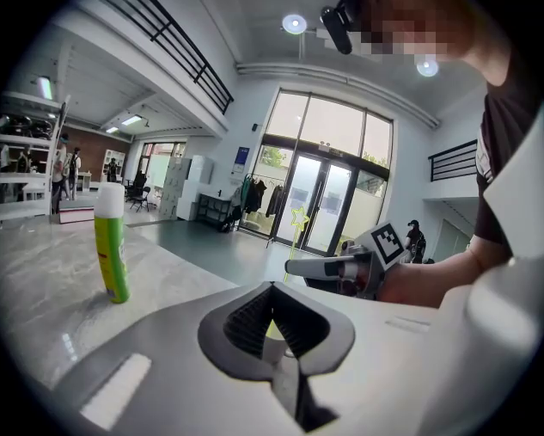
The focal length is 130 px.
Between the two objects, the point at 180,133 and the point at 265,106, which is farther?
the point at 180,133

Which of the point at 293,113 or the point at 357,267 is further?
the point at 293,113

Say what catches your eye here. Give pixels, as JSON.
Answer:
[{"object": "bottle", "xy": [110, 248]}]

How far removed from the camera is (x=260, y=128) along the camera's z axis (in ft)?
9.599

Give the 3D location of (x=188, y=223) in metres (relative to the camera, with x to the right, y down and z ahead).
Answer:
(-2.078, 0.130, 2.909)

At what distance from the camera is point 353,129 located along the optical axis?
9.222ft

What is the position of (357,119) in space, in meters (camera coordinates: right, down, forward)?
(2.439, -2.775, 2.760)

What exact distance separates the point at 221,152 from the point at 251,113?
1346mm

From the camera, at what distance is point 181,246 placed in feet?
6.033

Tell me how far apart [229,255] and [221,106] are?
385.4 centimetres

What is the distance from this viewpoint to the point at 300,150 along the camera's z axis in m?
3.055

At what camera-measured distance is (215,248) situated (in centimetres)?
217.3

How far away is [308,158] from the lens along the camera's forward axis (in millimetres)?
3108

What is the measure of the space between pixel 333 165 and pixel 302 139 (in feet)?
3.378

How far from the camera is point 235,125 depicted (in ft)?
9.927

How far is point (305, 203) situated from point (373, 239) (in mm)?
3157

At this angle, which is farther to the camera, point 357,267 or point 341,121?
point 341,121

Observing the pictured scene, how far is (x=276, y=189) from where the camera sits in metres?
2.818
